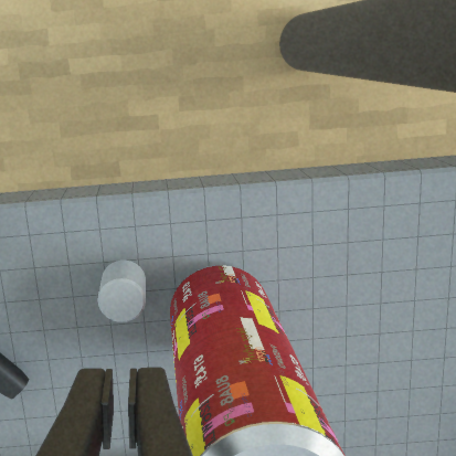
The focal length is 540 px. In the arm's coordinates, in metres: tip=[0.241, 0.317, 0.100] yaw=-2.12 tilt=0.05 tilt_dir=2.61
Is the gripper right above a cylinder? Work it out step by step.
Cylinder: at (123, 292)
Going straight down, the gripper lands at: (131, 258)
Error right in the picture: about -0.003 m
Error up in the picture: about -0.007 m
Picture right, in the arm's axes = (cos(yaw), sin(yaw)) = (cos(-2.12), sin(-2.12)) = (-0.522, -0.853)
Picture up, in the arm's axes = (-sin(yaw), cos(yaw)) = (0.853, -0.522)
Move = error right * picture right + error up * picture up = -0.003 * (-0.522, -0.853) + (-0.007) * (0.853, -0.522) = (-0.004, 0.006) m
Target = tip + move = (0.241, 0.317) + (-0.004, 0.006) = (0.237, 0.323) m
Length of the move = sqrt((-0.004)^2 + 0.006^2) = 0.007 m
Lined up (within 0.02 m)? 0.007 < 0.02, so yes
